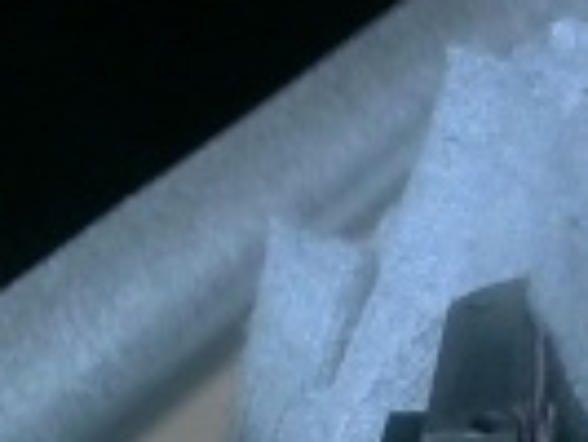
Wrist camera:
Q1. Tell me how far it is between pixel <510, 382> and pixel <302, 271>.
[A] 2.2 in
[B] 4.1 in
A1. [B] 4.1 in

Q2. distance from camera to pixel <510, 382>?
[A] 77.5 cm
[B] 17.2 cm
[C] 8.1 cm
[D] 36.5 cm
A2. [C] 8.1 cm

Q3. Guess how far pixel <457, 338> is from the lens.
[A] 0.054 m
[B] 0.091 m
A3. [B] 0.091 m

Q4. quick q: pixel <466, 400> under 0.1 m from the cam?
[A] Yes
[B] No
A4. [A] Yes

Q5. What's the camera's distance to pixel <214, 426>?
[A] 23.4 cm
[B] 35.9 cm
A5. [A] 23.4 cm

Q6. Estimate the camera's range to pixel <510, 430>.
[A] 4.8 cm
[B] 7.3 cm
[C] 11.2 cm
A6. [B] 7.3 cm

